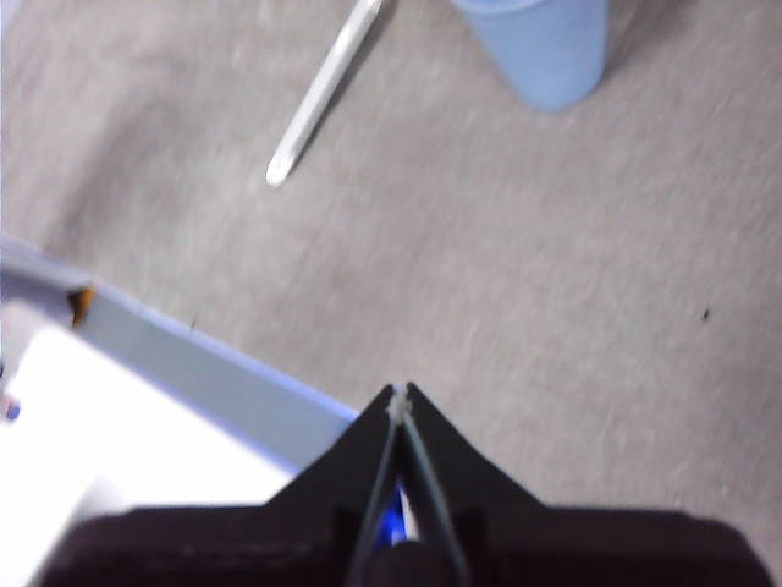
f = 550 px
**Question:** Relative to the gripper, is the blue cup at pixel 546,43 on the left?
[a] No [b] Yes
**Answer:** [a] No

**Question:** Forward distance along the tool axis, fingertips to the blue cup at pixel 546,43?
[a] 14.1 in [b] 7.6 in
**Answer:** [b] 7.6 in

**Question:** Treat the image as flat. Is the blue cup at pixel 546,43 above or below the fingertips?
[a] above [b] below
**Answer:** [a] above

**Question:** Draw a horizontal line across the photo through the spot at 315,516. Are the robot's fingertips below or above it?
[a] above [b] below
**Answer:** [a] above

